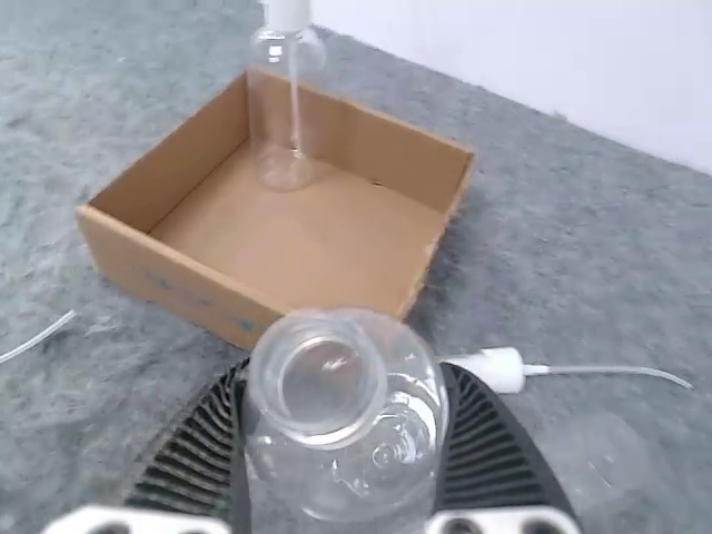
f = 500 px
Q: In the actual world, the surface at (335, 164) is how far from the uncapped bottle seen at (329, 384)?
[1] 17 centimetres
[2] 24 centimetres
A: [2]
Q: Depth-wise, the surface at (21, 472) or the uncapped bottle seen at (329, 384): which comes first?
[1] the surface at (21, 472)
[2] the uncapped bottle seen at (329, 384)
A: [2]
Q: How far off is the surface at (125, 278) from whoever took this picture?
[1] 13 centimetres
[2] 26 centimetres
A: [2]
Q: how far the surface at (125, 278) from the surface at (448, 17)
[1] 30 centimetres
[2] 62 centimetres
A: [1]
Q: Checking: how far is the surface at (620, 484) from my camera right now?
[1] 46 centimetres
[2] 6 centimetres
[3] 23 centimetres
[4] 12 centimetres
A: [3]
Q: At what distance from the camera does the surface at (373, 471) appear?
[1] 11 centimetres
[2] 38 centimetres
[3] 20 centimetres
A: [1]
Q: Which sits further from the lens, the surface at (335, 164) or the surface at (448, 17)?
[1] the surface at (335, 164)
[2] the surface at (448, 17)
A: [2]
